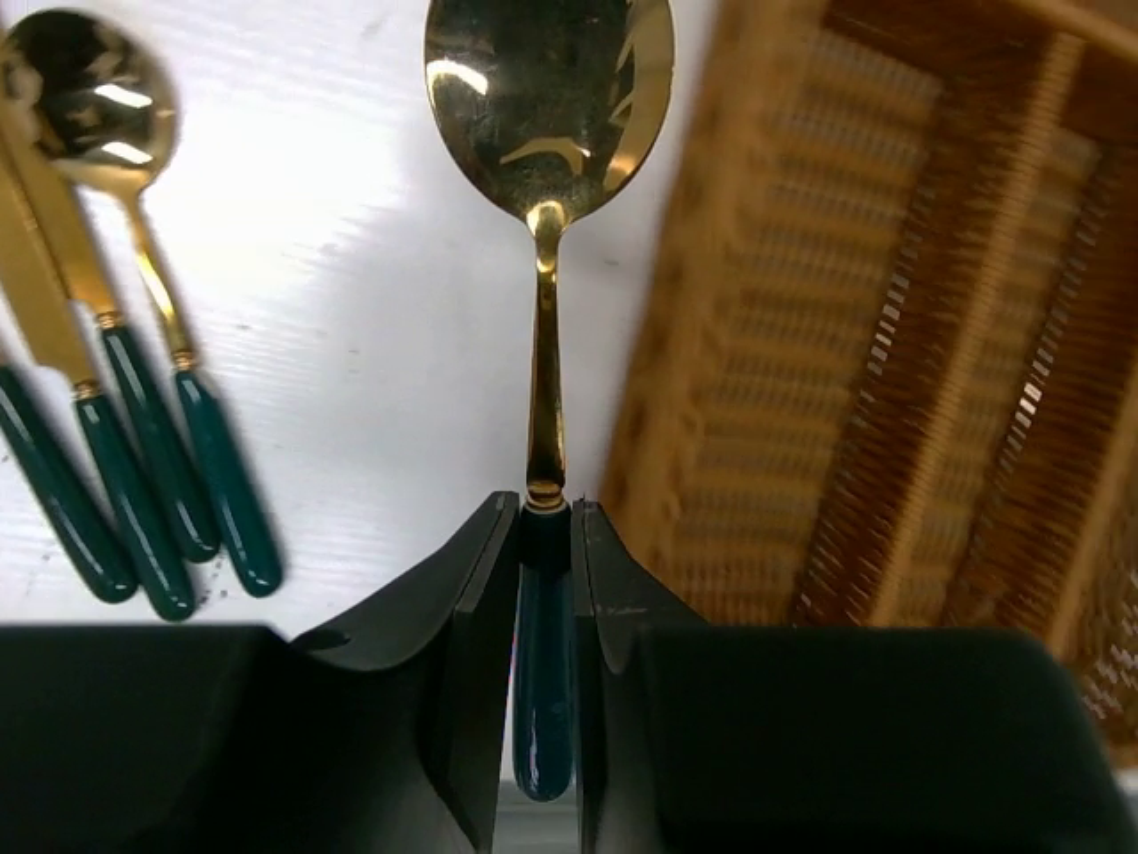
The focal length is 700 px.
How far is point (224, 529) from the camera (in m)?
0.235
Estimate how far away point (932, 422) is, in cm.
24.3
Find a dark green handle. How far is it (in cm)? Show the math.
Position in the image: (246, 534)
Edges: (181, 370), (270, 593)
Apparent span = √((270 − 181)² + (593 − 370)²) = 240 px
Real span ≈ 8.1 cm
Distance = focal length × real span / apparent span = 700 × 8.1 / 240 = 23.6 cm
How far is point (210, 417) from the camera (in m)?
0.227
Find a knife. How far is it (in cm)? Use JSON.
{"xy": [32, 289], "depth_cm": 20.9}
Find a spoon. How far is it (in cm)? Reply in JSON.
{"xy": [552, 93], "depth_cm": 11.9}
